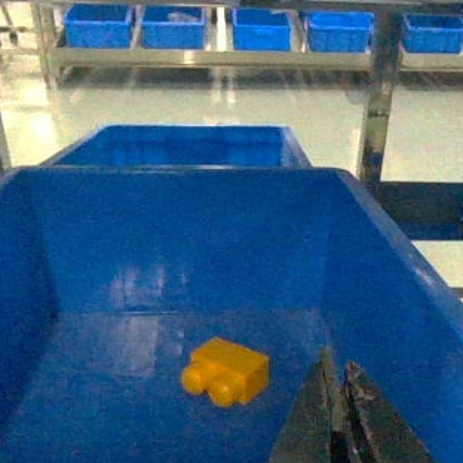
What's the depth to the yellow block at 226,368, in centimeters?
52.8cm

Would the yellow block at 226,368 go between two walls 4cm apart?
no

